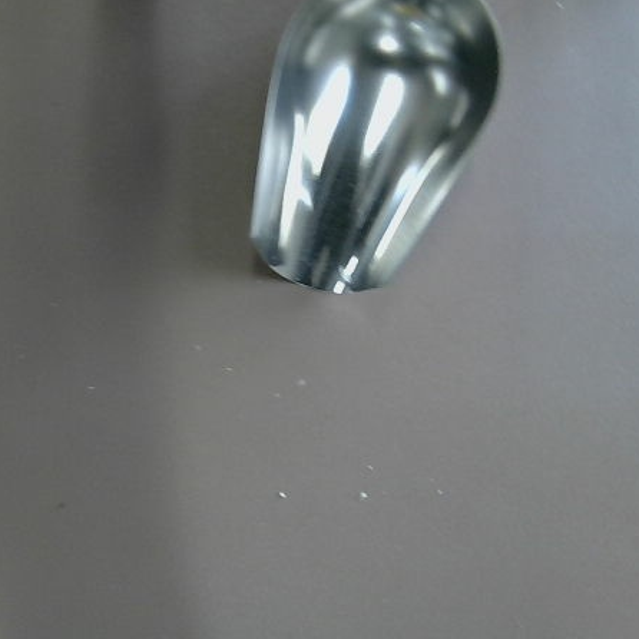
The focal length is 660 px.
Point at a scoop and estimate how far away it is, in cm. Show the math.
Location: (387, 65)
Edge pixels: (268, 95), (474, 139)
Apparent span = √((474 - 268)² + (139 - 95)²) = 211 px
Actual span ≈ 9.5 cm
Depth = focal length · actual span / apparent span = 660 · 9.5 / 211 = 29.7 cm
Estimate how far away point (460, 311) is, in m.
0.33
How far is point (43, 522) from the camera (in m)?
0.32
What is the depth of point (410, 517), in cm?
32.8
